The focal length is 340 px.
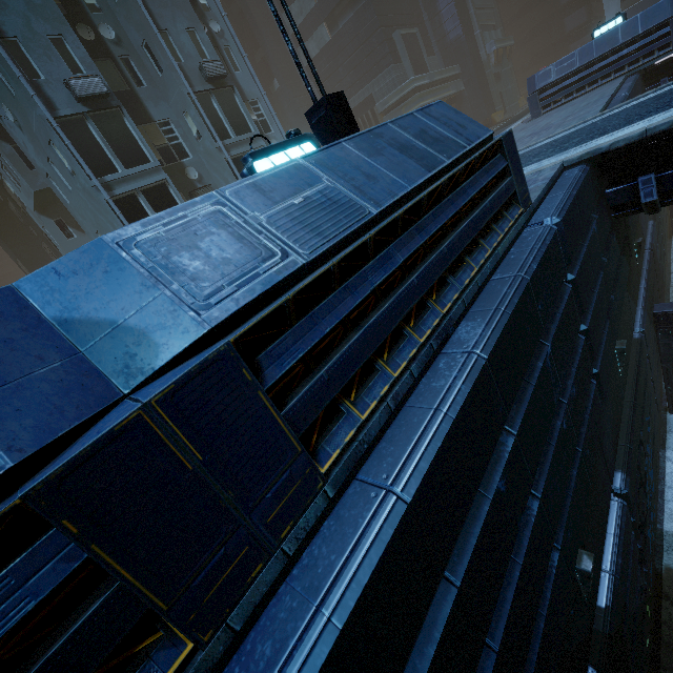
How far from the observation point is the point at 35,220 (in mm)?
20672

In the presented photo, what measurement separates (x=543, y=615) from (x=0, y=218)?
111ft

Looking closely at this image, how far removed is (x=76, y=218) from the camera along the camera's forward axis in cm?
1594

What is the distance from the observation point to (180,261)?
2084 millimetres

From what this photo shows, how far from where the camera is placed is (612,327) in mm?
6996

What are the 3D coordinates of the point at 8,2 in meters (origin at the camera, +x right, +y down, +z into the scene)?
(-11.35, -11.57, 11.66)

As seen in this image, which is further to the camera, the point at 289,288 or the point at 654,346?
the point at 654,346

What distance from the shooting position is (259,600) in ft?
6.14

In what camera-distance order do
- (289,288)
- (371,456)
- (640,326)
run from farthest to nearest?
(640,326)
(371,456)
(289,288)

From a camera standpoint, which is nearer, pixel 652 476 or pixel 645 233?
pixel 652 476

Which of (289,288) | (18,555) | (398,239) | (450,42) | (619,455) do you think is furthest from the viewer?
(450,42)

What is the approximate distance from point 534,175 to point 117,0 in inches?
767

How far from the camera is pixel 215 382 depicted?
1790 mm

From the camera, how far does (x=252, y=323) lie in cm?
195

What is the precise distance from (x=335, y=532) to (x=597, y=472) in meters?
6.52

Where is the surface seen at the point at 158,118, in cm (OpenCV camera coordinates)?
(-853, -1045, 1611)

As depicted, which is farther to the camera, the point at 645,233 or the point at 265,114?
the point at 265,114

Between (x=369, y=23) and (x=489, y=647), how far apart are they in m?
38.2

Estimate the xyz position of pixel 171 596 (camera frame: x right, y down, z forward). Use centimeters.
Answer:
(-78, 123, 159)

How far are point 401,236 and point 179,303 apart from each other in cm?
208

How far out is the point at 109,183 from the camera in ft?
43.7

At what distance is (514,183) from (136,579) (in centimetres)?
597

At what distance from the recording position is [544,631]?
137 inches
